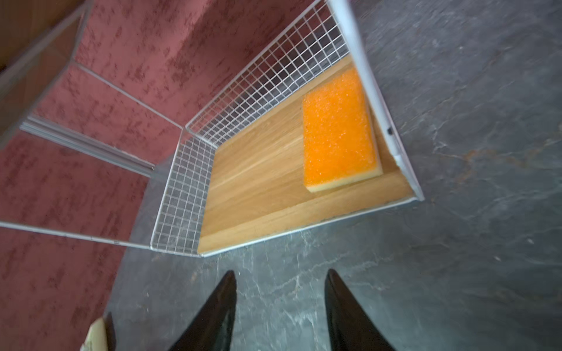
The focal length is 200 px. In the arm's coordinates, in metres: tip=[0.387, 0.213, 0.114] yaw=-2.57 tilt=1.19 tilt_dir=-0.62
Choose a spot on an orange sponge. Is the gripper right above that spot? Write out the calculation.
Orange sponge: pixel (342, 161)
Where the gripper would land: (361, 291)
Error right in the image ≈ 0.020 m, ignoring height (the point only appears left of the landing spot because of the viewpoint)
Error up in the image ≈ 0.092 m
Image right, in the arm's axes = (cos(yaw), sin(yaw)) = (cos(-2.57), sin(-2.57)) = (-0.841, -0.541)
Image up, in the arm's axes = (-sin(yaw), cos(yaw)) = (0.541, -0.841)
Move = error right * image right + error up * image up = 0.020 * (-0.841, -0.541) + 0.092 * (0.541, -0.841) = (0.033, -0.088) m
Goal = tip + move = (0.387, 0.213) + (0.033, -0.088) = (0.420, 0.125) m
Length of the move = sqrt(0.033^2 + (-0.088)^2) = 0.094 m
Lined up (within 0.02 m)? 0.094 >= 0.02, so no
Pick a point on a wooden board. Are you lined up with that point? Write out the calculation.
Wooden board: pixel (260, 201)
Where the gripper would land: (361, 291)
Error right in the image ≈ -0.098 m
Error up in the image ≈ 0.097 m
Image right, in the arm's axes = (cos(yaw), sin(yaw)) = (cos(-2.57), sin(-2.57)) = (-0.841, -0.541)
Image up, in the arm's axes = (-sin(yaw), cos(yaw)) = (0.541, -0.841)
Move = error right * image right + error up * image up = -0.098 * (-0.841, -0.541) + 0.097 * (0.541, -0.841) = (0.135, -0.029) m
Goal = tip + move = (0.387, 0.213) + (0.135, -0.029) = (0.522, 0.184) m
Length of the move = sqrt(0.135^2 + (-0.029)^2) = 0.138 m
Lined up (within 0.02 m)? 0.138 >= 0.02, so no
